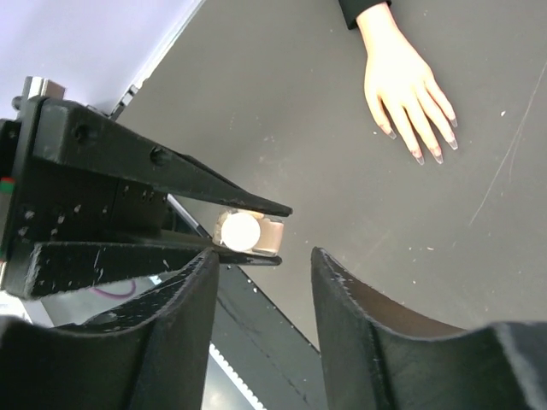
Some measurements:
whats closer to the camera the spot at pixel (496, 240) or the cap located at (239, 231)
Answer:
The cap located at (239, 231).
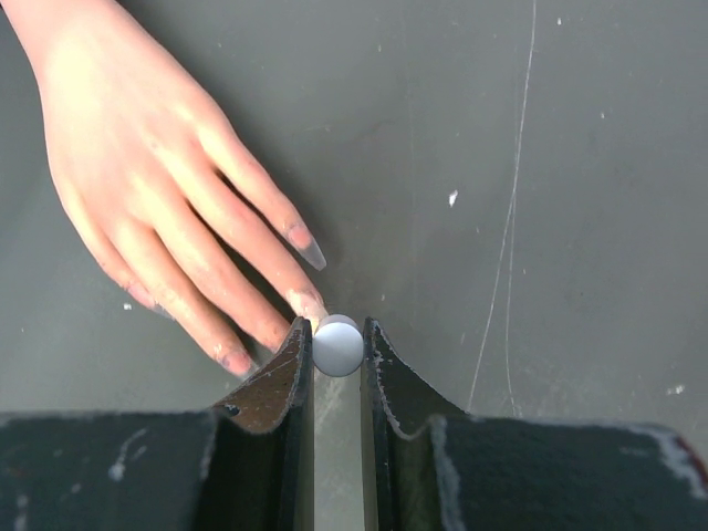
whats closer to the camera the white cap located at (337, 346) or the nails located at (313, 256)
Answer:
The white cap.
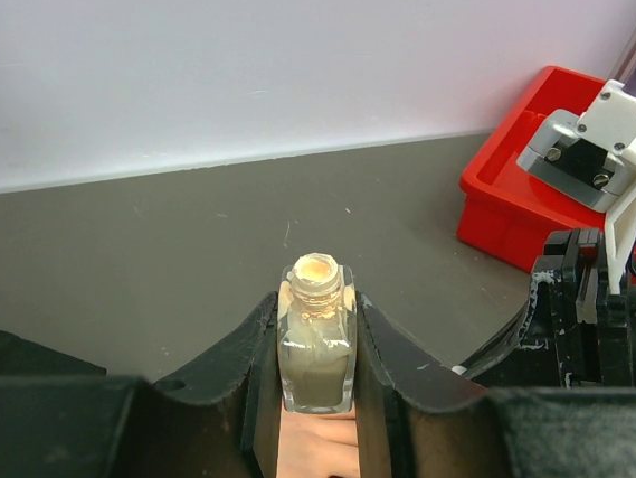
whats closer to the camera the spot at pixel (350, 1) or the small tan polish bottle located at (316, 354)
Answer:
The small tan polish bottle located at (316, 354).
